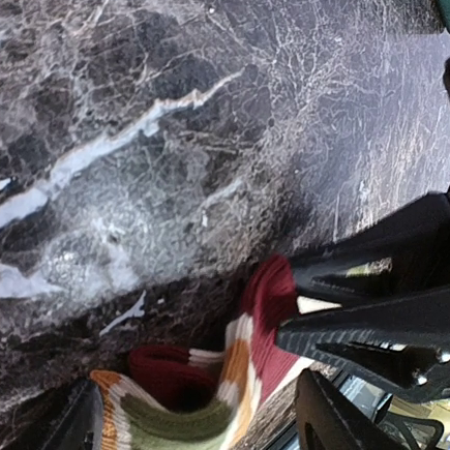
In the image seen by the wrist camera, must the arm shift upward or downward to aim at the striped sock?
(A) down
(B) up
(A) down
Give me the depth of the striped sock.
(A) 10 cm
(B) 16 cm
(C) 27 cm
(A) 10 cm
